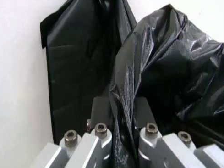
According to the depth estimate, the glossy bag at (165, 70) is fourteen centimetres from the camera.
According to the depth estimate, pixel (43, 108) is forty centimetres from the camera.
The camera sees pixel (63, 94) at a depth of thirty-nine centimetres.
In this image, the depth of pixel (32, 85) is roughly thirty-seven centimetres.
